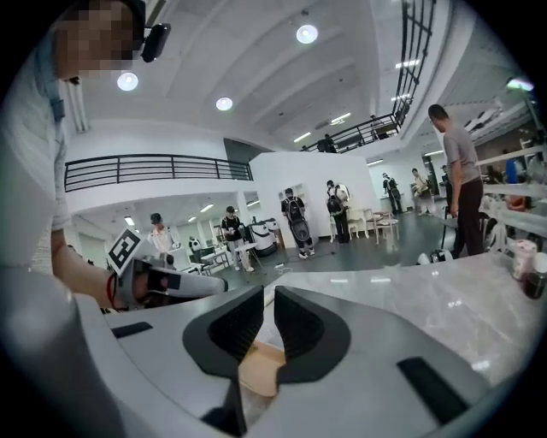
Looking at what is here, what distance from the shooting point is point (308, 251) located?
297.9 cm

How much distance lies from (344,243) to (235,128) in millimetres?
5968

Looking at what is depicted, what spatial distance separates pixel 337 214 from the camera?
2778mm

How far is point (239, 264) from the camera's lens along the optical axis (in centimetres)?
321.2

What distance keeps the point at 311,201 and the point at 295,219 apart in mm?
1190

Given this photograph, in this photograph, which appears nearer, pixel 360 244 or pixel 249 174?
pixel 360 244

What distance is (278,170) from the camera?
4175mm

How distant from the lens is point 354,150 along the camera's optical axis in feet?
12.138

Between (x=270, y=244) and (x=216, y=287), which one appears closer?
(x=216, y=287)

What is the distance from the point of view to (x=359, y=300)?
0.359 meters

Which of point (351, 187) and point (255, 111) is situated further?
point (255, 111)

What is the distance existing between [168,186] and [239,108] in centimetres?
433.4

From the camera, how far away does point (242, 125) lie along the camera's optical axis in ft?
16.370

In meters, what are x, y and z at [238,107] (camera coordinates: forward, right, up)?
(4.221, -1.278, 4.876)

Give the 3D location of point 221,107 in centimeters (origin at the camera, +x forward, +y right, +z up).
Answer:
(318.1, -153.9, 377.5)

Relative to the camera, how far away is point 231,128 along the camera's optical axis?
461.4 centimetres

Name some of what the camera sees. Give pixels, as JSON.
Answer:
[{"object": "tan wall", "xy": [259, 376]}]

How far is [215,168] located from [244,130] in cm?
260.5
